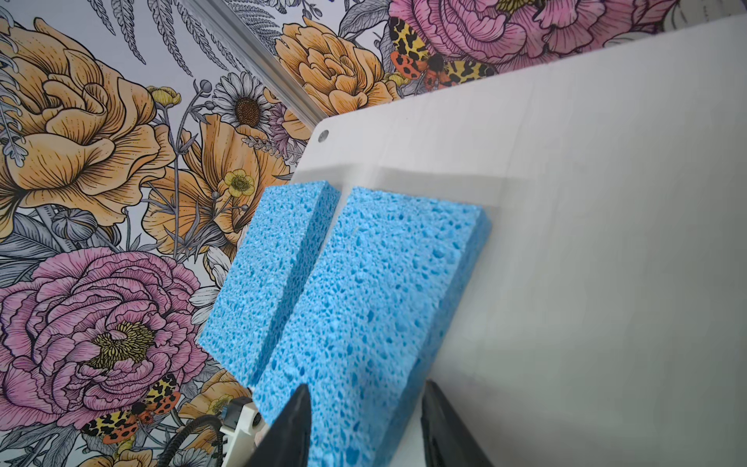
### Give the straight-line distance between the blue sponge at (362, 337) and the tool tip. In metres, please.
0.020 metres

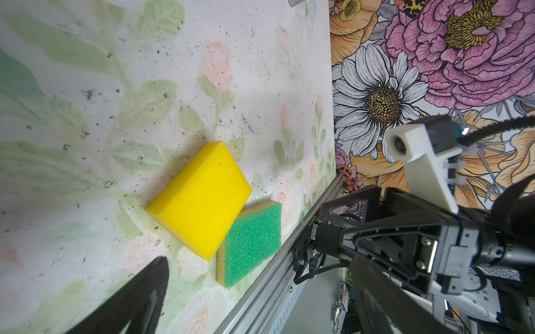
### Give the straight-line distance between the yellow sponge at (197, 206) and the tool tip. In metres, please.
0.090 metres

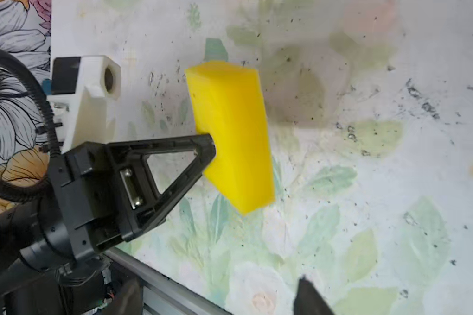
### Give the straight-line distance between the deep yellow sponge at (223, 86) and the tool tip. In metres, please.
0.125 metres

